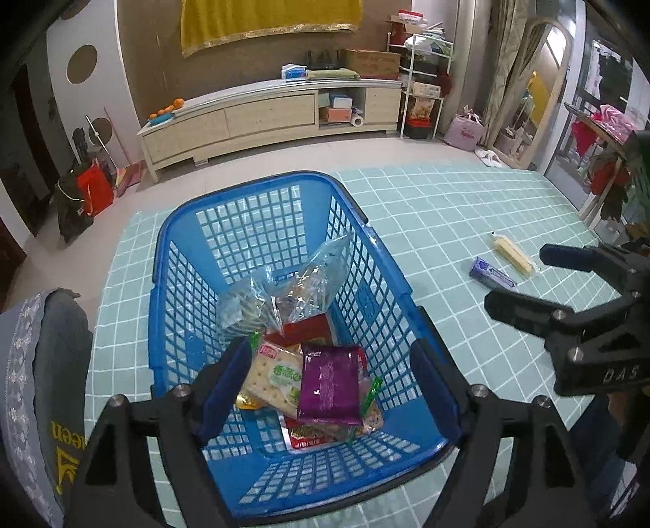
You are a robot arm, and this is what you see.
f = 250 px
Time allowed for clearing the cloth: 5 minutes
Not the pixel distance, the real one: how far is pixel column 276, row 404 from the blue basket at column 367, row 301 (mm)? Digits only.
123
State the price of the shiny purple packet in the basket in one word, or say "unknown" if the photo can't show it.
Unknown
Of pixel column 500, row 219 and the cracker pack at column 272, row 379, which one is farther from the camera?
pixel column 500, row 219
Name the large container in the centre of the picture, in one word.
Basket
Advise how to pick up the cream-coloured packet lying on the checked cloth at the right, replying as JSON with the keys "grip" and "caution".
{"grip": "close the jaws gently across its narrow sides near the middle", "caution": "avoid squeezing hard, as the contents may be crushed"}
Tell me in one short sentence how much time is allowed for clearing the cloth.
The time allowed is 5 minutes.
